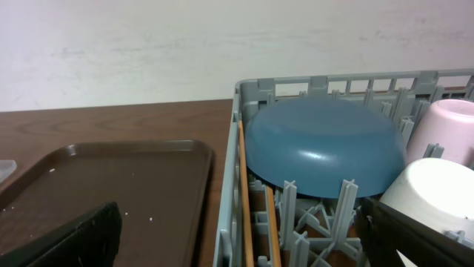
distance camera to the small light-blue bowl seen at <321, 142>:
24.2cm
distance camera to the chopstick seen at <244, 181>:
26.2cm
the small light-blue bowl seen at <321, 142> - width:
16.9cm
